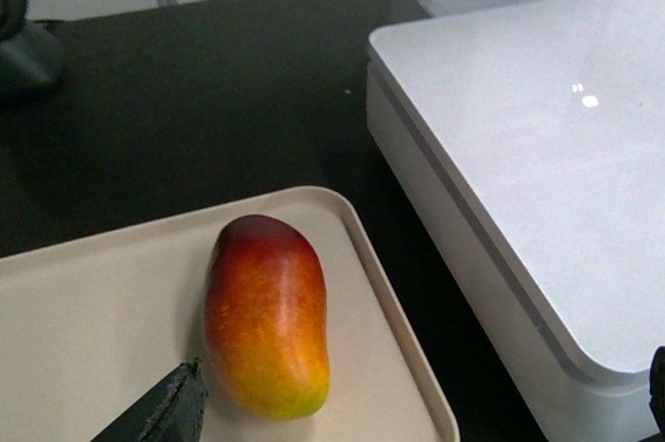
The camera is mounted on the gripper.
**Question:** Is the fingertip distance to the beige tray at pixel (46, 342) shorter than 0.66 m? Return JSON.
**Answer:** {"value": true}

